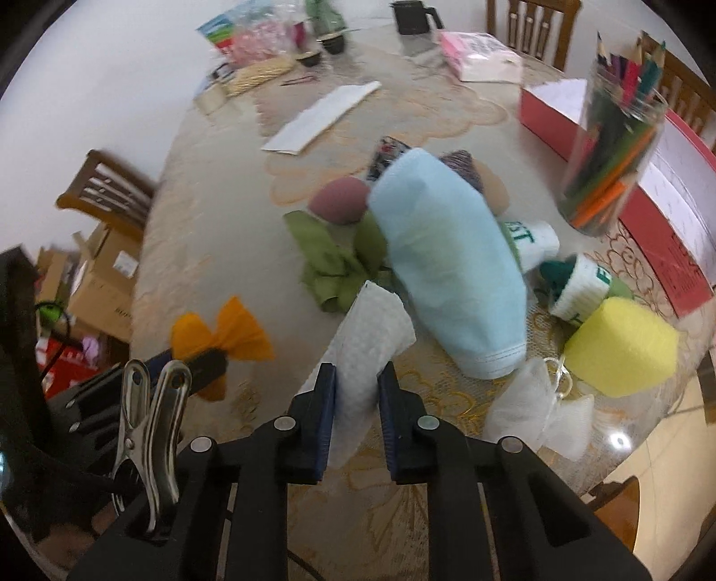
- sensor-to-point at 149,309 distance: 27.7cm
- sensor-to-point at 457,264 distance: 13.0cm
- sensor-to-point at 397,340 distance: 11.2cm
